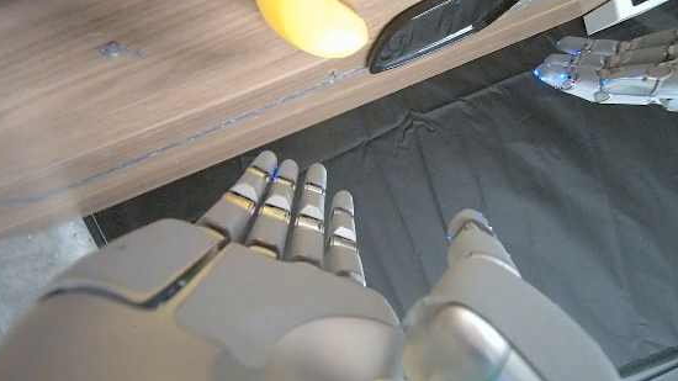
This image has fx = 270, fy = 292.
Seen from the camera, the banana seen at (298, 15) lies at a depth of 5.5 inches.
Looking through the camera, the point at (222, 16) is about 6.7 inches away.
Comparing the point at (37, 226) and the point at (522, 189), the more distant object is the point at (522, 189).
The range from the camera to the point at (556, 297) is 27.8 inches.
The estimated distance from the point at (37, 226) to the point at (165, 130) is 17.0 inches.
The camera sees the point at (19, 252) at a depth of 19.0 inches.
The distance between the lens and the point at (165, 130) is 11.7 inches.
